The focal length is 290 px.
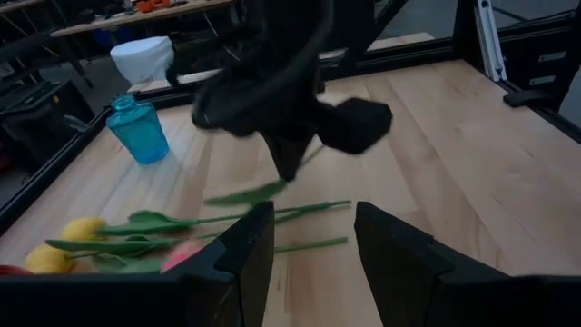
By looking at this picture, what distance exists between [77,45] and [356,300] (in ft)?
15.48

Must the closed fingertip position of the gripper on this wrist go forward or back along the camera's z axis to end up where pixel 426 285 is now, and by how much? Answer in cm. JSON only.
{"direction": "back", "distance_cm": 4.8}

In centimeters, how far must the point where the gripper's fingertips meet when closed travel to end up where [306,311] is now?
16.5

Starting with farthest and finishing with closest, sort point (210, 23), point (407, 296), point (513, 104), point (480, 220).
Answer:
point (210, 23) → point (513, 104) → point (480, 220) → point (407, 296)

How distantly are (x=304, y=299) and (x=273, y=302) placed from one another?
0.089 feet

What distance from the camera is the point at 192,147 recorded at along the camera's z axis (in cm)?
48.0

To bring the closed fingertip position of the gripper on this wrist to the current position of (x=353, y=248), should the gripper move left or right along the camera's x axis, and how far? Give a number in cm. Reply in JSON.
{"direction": "right", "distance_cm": 4.8}

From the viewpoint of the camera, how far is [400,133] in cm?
40.3

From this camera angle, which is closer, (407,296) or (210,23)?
(407,296)

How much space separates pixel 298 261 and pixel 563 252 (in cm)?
22.1

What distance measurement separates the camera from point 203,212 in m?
0.35

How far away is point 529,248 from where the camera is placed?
0.25m

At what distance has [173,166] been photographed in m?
0.44

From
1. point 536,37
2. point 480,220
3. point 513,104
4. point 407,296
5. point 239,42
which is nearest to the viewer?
point 407,296

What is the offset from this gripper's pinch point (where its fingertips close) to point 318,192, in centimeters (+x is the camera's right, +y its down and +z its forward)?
(2.0, 1.1, 23.6)

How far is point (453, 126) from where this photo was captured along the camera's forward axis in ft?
1.30

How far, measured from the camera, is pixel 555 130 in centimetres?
35.2

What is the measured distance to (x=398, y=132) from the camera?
0.41 m

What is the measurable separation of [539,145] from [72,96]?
106.91 inches

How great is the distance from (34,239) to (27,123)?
2.20m

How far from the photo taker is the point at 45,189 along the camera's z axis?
0.46 meters

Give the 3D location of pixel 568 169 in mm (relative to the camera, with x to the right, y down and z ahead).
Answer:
(288, 3, 303)

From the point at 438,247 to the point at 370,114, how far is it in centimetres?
16.6

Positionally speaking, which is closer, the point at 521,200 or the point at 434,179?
the point at 521,200

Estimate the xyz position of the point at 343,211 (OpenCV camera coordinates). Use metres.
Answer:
(0.055, 0.048, 0.316)

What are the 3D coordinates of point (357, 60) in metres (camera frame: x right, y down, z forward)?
(0.126, -0.207, 0.571)

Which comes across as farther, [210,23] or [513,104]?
[210,23]
